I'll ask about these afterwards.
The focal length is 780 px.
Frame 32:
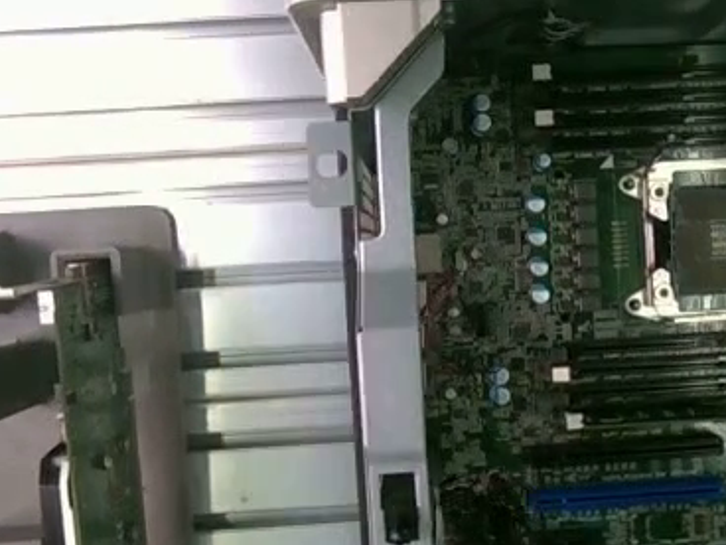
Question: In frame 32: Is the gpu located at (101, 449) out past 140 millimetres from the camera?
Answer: yep

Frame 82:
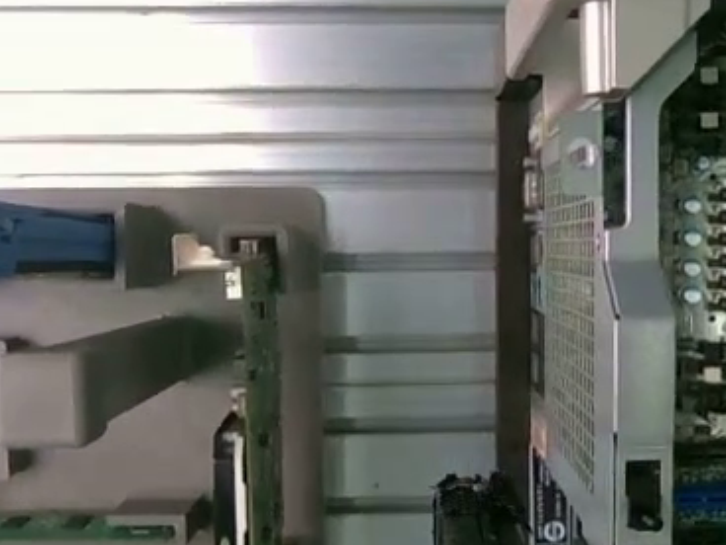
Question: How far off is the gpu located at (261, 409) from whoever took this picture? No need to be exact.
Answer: approx. 316 millimetres

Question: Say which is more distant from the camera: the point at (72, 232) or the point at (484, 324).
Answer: the point at (484, 324)

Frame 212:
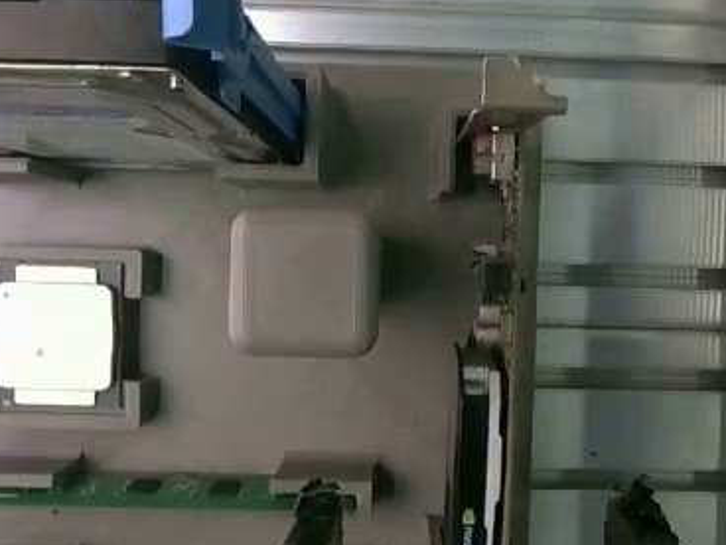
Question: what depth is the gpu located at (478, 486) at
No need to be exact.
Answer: approx. 217 millimetres

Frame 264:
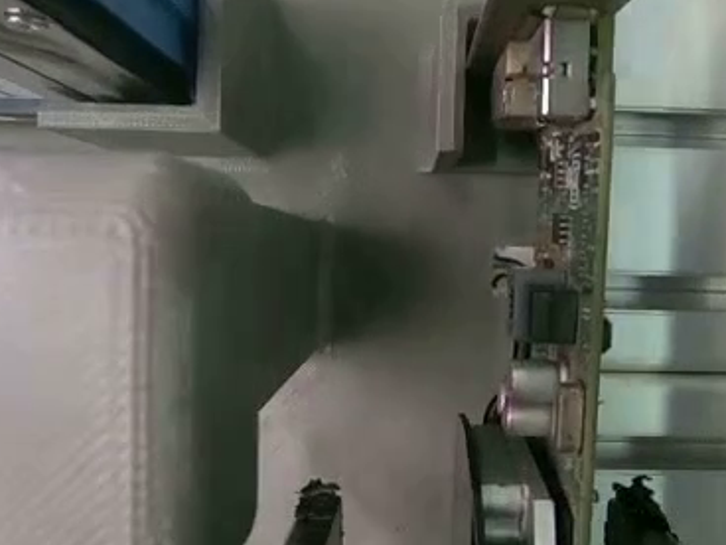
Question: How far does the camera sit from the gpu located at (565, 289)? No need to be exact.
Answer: approx. 108 millimetres

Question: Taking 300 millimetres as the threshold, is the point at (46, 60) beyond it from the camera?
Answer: nope

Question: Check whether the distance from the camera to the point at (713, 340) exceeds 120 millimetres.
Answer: yep

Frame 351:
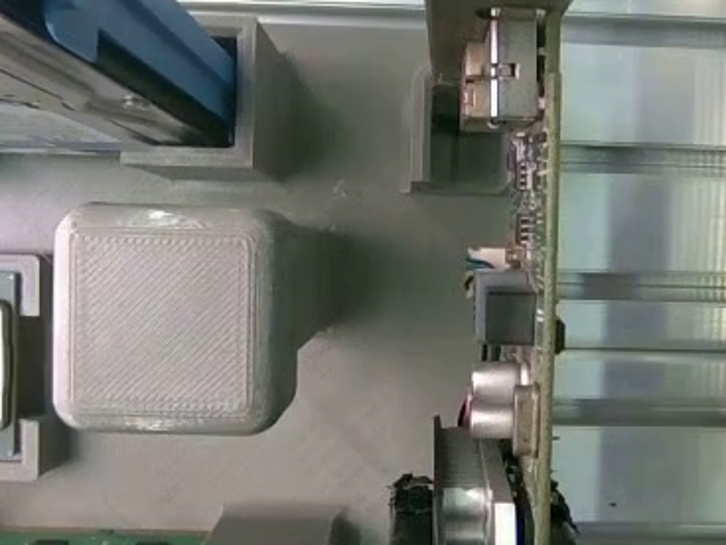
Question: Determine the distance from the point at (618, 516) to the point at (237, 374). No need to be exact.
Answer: approx. 182 millimetres

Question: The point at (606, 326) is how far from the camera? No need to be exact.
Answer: approx. 237 millimetres

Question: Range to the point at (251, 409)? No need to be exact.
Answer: approx. 97 millimetres

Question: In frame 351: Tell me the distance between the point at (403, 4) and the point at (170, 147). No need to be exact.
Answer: approx. 87 millimetres

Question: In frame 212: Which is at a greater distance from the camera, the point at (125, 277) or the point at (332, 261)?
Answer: the point at (125, 277)

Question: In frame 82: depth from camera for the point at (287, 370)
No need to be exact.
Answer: approx. 378 millimetres

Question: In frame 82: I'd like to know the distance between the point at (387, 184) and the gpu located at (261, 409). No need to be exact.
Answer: approx. 127 millimetres

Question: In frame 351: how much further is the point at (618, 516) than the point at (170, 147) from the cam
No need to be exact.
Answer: approx. 38 millimetres

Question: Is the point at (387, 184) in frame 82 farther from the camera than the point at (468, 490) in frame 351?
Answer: yep

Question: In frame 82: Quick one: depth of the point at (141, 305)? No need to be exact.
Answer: approx. 382 millimetres

